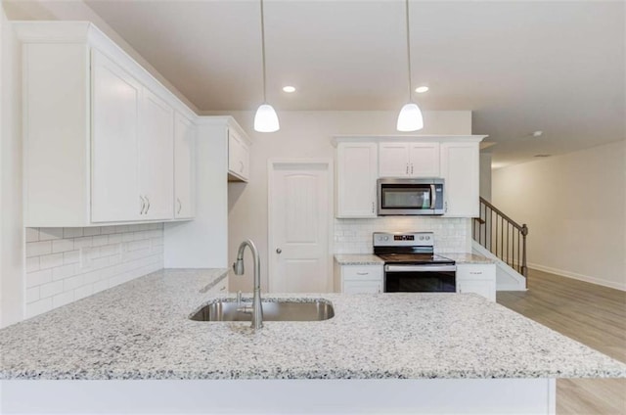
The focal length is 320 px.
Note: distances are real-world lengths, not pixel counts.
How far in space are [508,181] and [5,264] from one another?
10106 mm

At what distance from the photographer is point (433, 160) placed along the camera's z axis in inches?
146

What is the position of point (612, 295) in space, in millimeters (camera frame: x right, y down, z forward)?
(4867, 1421, 5215)

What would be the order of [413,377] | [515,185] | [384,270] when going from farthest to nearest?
[515,185] > [384,270] > [413,377]

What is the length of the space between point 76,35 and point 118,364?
4.70ft

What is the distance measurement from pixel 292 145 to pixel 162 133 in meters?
1.99

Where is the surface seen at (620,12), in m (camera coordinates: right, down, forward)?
(2.01, -1.28, 2.10)

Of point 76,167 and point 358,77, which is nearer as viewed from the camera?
point 76,167

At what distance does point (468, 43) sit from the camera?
247cm

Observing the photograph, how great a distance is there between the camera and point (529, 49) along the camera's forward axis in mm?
2568

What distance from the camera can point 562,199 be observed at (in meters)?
6.82

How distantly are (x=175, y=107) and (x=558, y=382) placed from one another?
375 centimetres

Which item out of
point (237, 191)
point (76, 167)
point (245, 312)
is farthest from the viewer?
point (237, 191)

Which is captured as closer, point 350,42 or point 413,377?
point 413,377

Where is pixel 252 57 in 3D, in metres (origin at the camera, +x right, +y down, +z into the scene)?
(-0.50, -1.26, 2.69)

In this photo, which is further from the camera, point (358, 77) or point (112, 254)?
point (358, 77)

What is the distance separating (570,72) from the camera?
2988 mm

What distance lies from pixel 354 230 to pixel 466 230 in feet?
4.62

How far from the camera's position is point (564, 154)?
22.3ft

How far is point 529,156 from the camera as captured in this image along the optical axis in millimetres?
7207

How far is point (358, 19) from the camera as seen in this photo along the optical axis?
7.16ft

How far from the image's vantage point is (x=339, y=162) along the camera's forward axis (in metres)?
3.69

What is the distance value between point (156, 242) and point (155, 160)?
958mm
